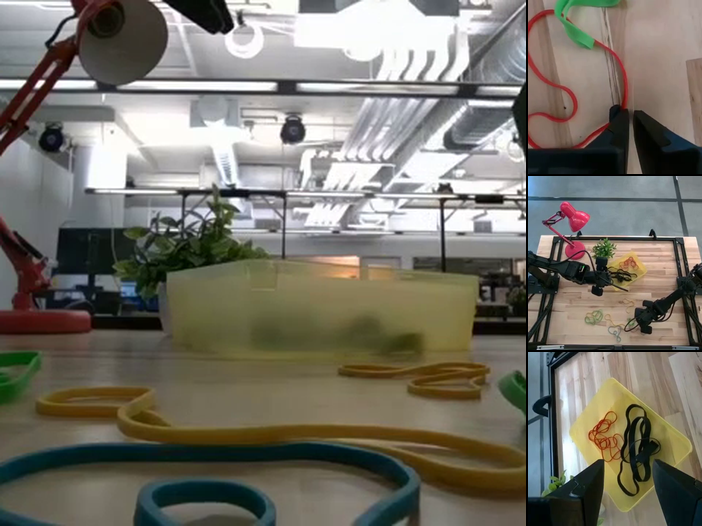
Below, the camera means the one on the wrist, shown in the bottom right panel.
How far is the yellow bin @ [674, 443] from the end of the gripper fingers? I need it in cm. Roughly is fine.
25 cm.
